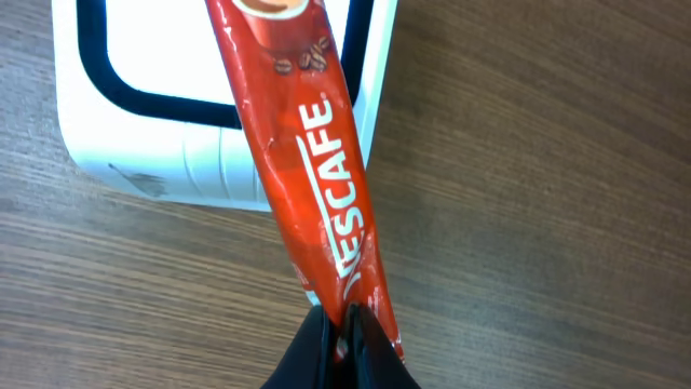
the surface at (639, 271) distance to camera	8.0 inches
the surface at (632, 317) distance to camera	7.9 inches
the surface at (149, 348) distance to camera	5.9 inches
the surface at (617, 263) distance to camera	7.9 inches
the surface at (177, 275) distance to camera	6.1 inches
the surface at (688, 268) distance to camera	8.3 inches
